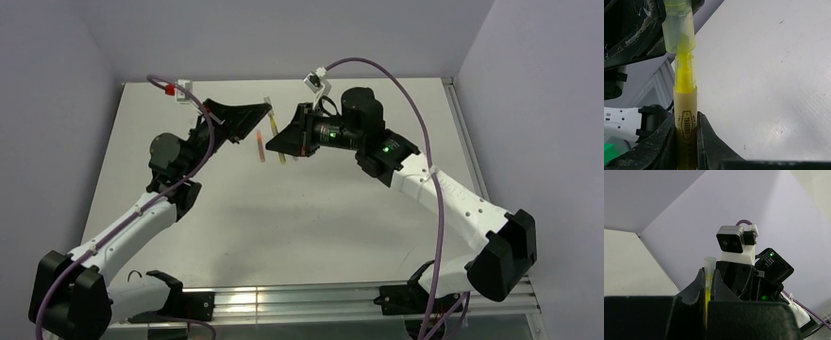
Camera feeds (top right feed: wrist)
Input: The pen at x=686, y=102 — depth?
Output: 4.3 in
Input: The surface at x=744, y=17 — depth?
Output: 24.4 in
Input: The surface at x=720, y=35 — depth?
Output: 25.9 in
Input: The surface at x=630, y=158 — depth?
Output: 3.1 in
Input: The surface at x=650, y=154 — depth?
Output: 3.2 in
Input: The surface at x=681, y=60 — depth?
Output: 3.9 in
